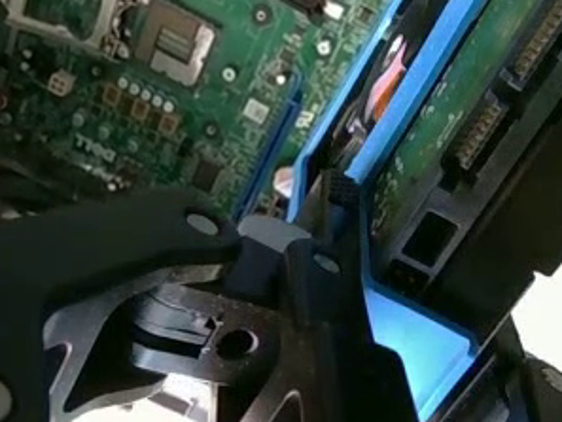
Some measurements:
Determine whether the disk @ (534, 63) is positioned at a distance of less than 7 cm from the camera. no
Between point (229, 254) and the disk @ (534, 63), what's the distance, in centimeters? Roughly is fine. approx. 6 cm
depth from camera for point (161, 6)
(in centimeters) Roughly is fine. approx. 45 cm
